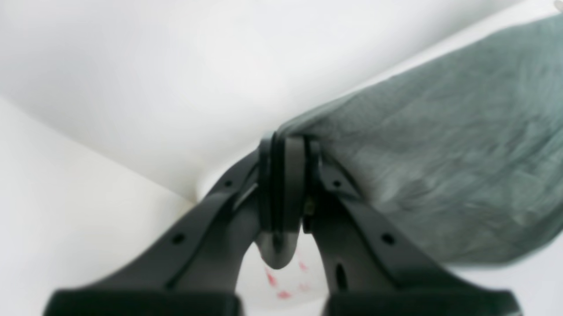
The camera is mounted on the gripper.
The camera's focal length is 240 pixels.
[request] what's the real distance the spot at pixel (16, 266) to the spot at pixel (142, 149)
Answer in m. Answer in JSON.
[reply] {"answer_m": 0.332}
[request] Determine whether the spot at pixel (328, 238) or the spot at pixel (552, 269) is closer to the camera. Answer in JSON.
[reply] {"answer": "spot at pixel (328, 238)"}
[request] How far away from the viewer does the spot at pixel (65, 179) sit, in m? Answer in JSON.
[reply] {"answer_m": 0.546}
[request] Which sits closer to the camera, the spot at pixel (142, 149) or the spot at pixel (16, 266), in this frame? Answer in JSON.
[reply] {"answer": "spot at pixel (16, 266)"}
